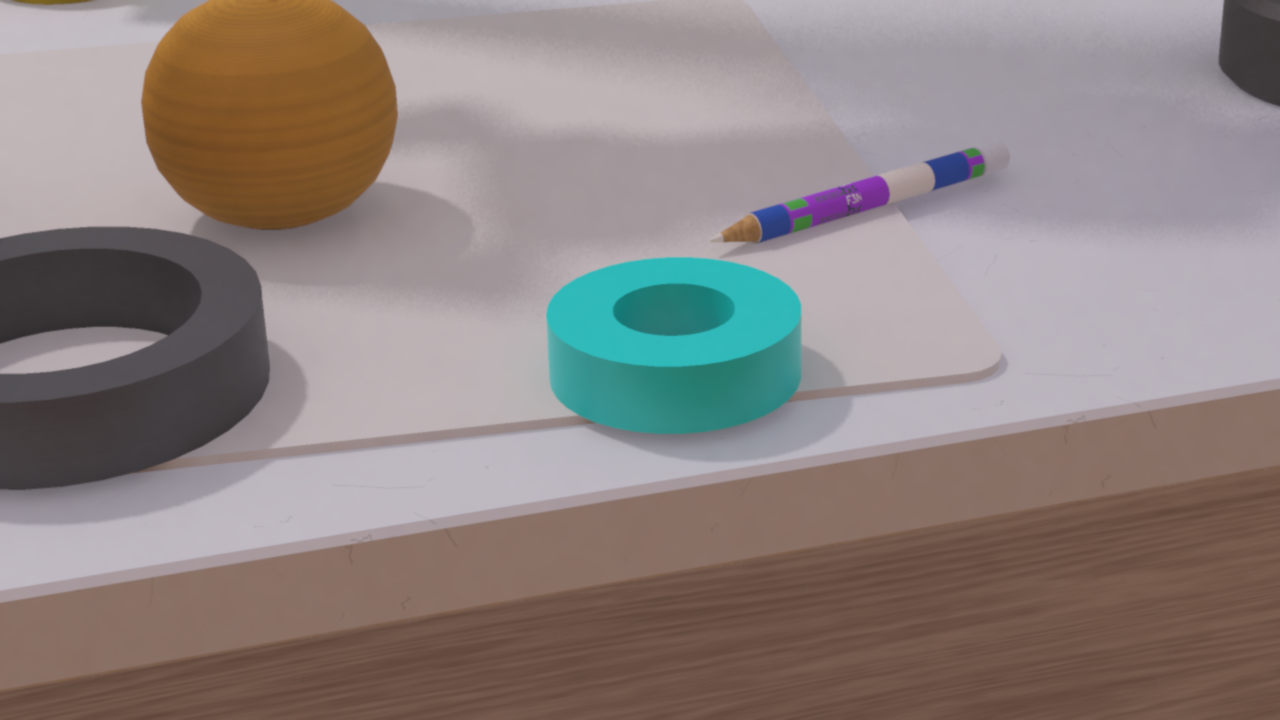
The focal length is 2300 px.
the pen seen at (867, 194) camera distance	27.4 in
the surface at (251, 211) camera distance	26.5 in
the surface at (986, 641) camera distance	61.7 in
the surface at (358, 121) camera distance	26.4 in
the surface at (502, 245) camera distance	27.0 in
